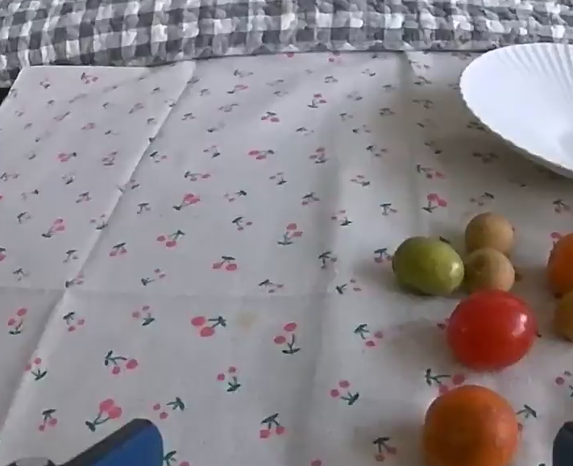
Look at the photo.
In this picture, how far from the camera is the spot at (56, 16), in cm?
55.2 cm from the camera.
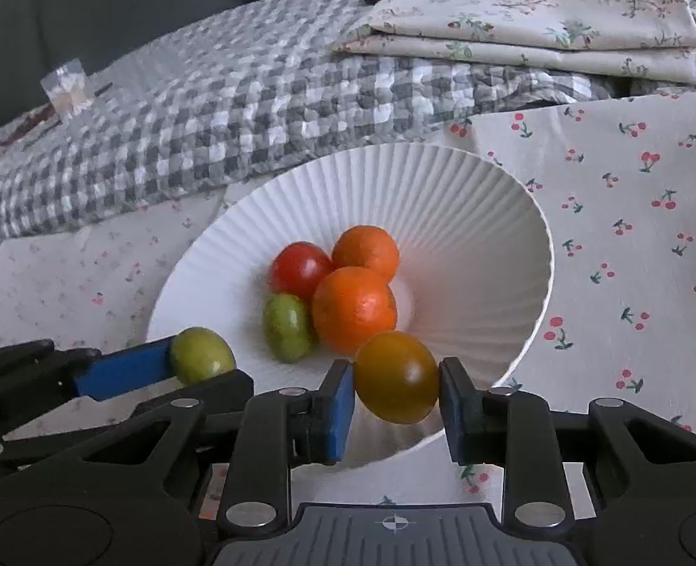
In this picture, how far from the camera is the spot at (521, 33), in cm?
31.8 cm from the camera.
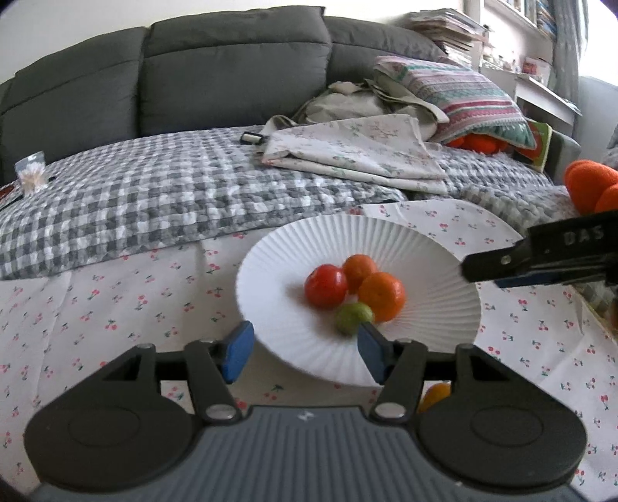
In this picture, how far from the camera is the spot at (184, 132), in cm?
66.6 cm from the camera.
